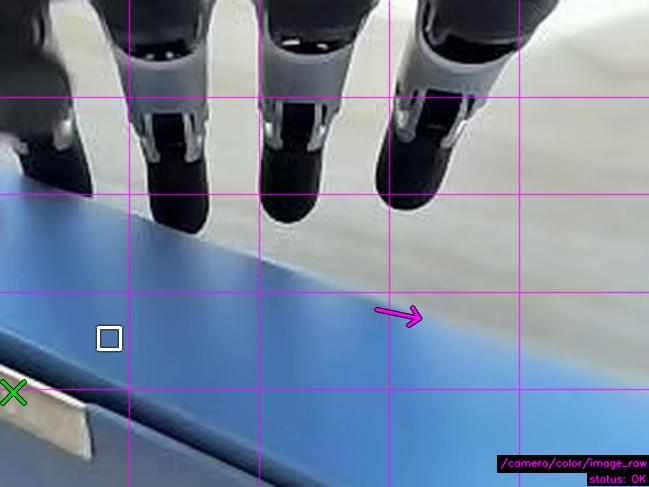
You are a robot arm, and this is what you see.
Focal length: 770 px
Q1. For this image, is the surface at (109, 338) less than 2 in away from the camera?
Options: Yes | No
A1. No

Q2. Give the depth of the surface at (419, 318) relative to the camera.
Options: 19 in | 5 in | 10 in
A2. 5 in

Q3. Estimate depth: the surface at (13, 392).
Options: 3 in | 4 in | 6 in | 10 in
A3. 4 in

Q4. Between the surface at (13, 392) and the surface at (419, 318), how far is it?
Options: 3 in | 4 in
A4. 3 in

